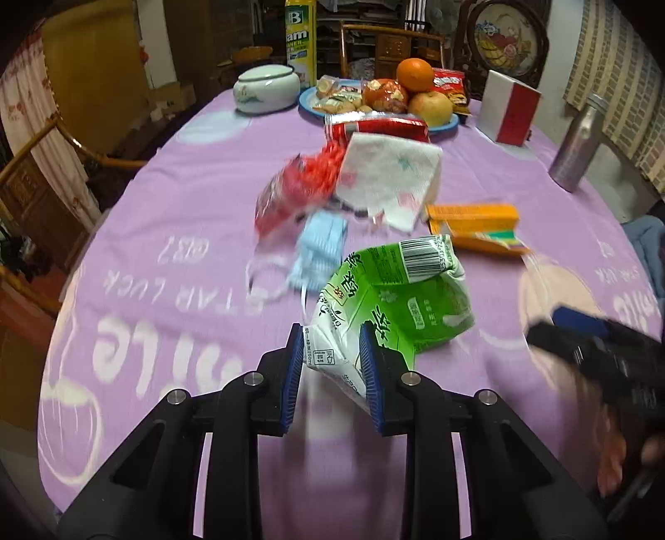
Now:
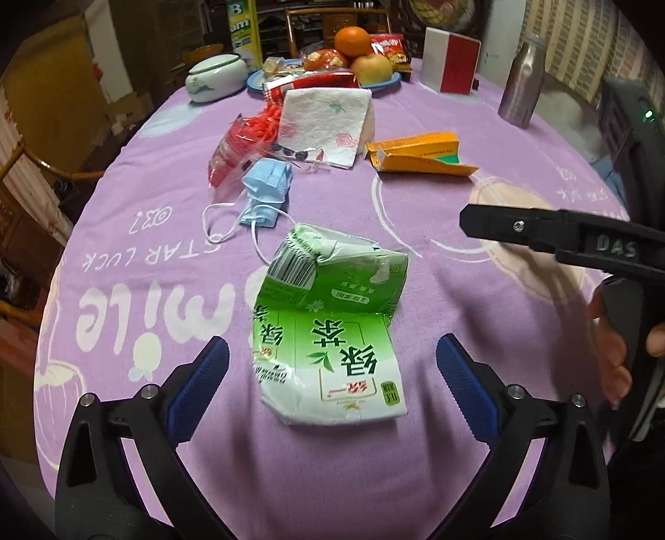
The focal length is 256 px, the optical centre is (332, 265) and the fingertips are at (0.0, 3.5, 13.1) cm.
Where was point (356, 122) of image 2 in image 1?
[422, 182]
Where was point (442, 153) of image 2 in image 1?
[501, 229]
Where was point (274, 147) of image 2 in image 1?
[332, 199]
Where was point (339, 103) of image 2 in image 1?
[408, 158]
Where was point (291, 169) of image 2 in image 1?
[347, 226]
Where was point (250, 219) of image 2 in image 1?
[301, 284]
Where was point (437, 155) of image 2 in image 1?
[496, 231]
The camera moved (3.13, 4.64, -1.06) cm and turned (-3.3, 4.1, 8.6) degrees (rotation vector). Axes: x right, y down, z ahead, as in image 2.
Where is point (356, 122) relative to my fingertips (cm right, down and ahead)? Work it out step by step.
In image 1: (422, 182)
Lens distortion: too large to triangulate
Estimated depth ≈ 23.9 cm
Right of the camera ≈ 2.5 cm
Down from the camera ≈ -15.1 cm
From the fingertips = (right, down, depth) - fingertips = (2.5, -15.1, 23.9) - (0.0, 3.5, 13.1) = (2.5, -18.6, 10.8) cm
Would closing now pinch that exact spot? no
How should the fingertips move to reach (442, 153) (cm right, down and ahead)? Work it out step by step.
In image 1: (501, 229)
Lens distortion: too large to triangulate
Estimated depth ≈ 24.6 cm
Right of the camera ≈ 12.2 cm
Down from the camera ≈ -12.4 cm
From the fingertips = (right, down, depth) - fingertips = (12.2, -12.4, 24.6) - (0.0, 3.5, 13.1) = (12.2, -15.9, 11.5) cm
Would closing now pinch that exact spot? no
